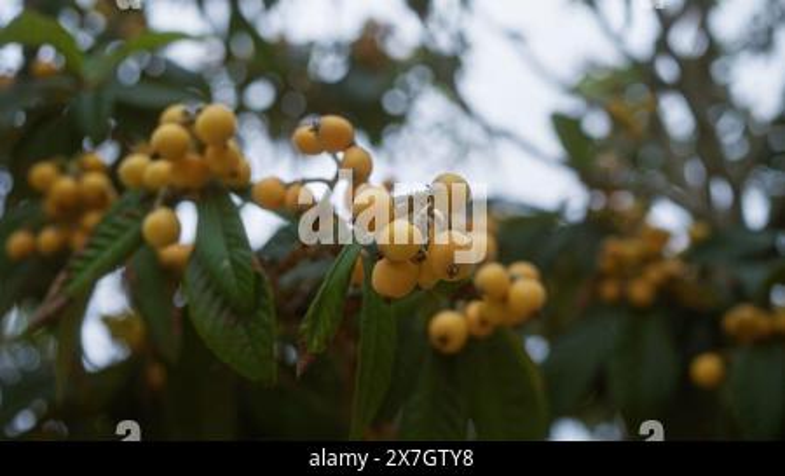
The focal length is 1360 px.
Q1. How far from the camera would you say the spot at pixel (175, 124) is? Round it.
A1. 114 cm or so.

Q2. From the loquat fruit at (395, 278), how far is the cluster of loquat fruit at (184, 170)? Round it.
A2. Estimated: 25 cm.

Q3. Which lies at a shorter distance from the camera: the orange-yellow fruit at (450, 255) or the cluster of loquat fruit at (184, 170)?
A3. Closer: the orange-yellow fruit

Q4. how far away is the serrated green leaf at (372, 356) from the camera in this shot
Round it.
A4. 104 cm or so.

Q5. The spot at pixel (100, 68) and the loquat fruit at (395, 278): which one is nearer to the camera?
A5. It's the loquat fruit at (395, 278).

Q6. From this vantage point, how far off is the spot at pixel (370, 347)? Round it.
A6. I'd say 103 cm.

